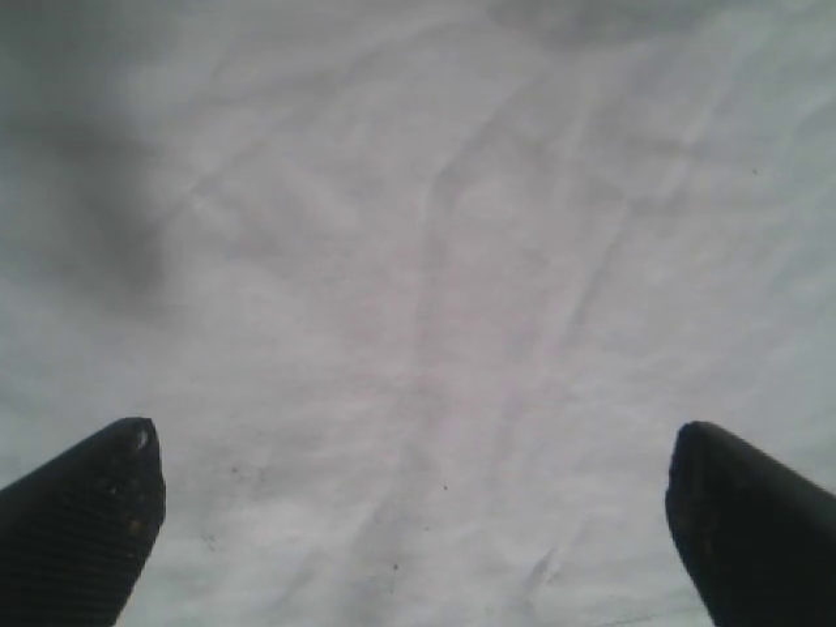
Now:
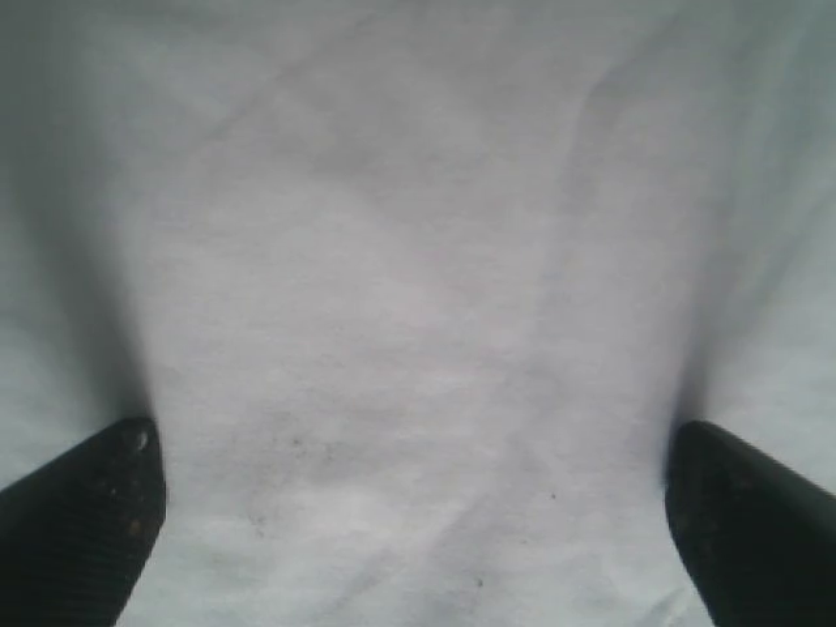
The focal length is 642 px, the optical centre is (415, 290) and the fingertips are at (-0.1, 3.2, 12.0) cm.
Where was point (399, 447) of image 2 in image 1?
[319, 464]
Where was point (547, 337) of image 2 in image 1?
[426, 364]
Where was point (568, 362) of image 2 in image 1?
[444, 381]
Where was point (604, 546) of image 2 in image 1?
[490, 523]
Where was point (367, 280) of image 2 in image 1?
[281, 334]
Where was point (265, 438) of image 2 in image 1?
[209, 469]
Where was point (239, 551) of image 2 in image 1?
[195, 566]
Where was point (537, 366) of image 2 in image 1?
[421, 387]
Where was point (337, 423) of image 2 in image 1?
[267, 451]
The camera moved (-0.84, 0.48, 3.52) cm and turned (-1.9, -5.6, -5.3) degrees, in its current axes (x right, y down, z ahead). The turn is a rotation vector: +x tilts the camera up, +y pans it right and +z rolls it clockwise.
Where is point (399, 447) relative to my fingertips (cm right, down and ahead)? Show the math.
In image 1: (319, 464)
Lens distortion: small
Without the rotation = (319, 464) rotated by (1.9, 5.6, 5.3) degrees = (369, 433)
Disparity in x = 369 − 399 = -30 px
Pixels from centre = 369 − 415 = -46 px
Depth = (focal length × move right − pixels from centre × move ahead) ÷ disparity = (642 × (-0.84) − (-46) × 3.52) ÷ (-30) = (-539.28 − (-161.92)) ÷ (-30) = -377.36 ÷ (-30) = 12.6 cm
Right of the camera = (x − centre x) × depth ÷ focal length = (399 − 415) × 12.6 ÷ 642 = -0.3 cm
Down from the camera = (y − centre y) × depth ÷ focal length = (447 − 290) × 12.6 ÷ 642 = 3.1 cm
From the fingertips = (right, down, depth) − fingertips = (-0.3, 3.1, 12.6) − (-0.1, 3.2, 12.0) = (-0.2, -0.1, 0.6) cm
Is that point where the fingertips would close? maybe
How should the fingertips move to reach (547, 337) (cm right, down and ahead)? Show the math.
In image 1: (426, 364)
Lens distortion: small
Without the rotation = (426, 364) rotated by (1.9, 5.6, 5.3) degrees = (483, 347)
Disparity in x = 483 − 547 = -64 px
Pixels from centre = 483 − 415 = 68 px
Depth = (focal length × move right − pixels from centre × move ahead) ÷ disparity = (642 × (-0.84) − 68 × 3.52) ÷ (-64) = (-539.28 − 239.36) ÷ (-64) = -778.64 ÷ (-64) = 12.2 cm
Right of the camera = (x − centre x) × depth ÷ focal length = (547 − 415) × 12.2 ÷ 642 = 2.5 cm
Down from the camera = (y − centre y) × depth ÷ focal length = (337 − 290) × 12.2 ÷ 642 = 0.9 cm
From the fingertips = (right, down, depth) − fingertips = (2.5, 0.9, 12.2) − (-0.1, 3.2, 12.0) = (2.6, -2.3, 0.2) cm
Is that point where the fingertips would close? no
